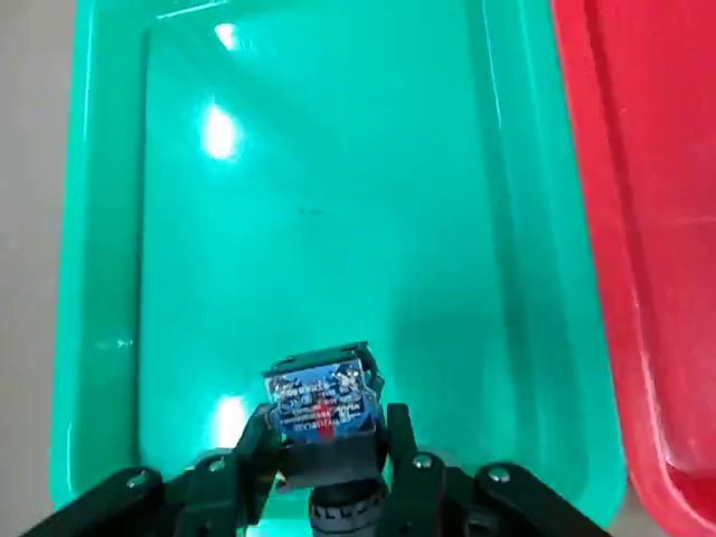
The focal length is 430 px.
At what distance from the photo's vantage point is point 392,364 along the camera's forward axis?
0.218 meters

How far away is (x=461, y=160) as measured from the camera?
228 mm

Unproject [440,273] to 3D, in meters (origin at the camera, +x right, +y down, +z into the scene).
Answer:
(0.041, 0.002, 0.220)

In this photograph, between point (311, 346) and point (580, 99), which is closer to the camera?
point (580, 99)

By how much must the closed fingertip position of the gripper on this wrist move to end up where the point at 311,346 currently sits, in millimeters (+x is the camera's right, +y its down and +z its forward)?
(-17, -15, 72)

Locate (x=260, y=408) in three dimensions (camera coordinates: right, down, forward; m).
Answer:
(-0.034, 0.048, 0.148)

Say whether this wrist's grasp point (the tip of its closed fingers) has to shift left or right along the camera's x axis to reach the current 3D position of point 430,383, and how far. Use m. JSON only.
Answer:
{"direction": "right", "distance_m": 0.043}

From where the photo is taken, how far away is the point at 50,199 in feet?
0.911

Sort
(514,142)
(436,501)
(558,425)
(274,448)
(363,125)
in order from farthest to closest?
(363,125) > (514,142) > (558,425) > (274,448) > (436,501)

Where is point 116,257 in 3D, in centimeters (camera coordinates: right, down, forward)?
(-14.0, -0.7, 24.9)

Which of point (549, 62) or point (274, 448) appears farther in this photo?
point (549, 62)

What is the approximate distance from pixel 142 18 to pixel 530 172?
259 millimetres

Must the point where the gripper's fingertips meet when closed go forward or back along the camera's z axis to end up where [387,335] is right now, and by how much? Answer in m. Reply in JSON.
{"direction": "forward", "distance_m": 0.065}

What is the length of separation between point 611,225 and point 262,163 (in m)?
0.183

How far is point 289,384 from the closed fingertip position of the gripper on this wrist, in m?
0.028

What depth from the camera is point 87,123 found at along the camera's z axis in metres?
0.246

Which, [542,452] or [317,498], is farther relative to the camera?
[542,452]

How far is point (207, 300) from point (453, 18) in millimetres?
211

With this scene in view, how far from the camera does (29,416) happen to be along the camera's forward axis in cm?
25.5

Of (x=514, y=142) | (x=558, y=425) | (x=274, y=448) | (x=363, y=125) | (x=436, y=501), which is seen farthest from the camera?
(x=363, y=125)

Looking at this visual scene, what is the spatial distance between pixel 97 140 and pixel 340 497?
9.23 inches

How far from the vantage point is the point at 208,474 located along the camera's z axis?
4.11 inches

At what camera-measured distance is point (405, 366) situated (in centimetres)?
21.6

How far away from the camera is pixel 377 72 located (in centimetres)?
24.6

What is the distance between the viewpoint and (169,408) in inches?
9.39

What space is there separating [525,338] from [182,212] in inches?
7.97

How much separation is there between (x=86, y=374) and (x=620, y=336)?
258 millimetres
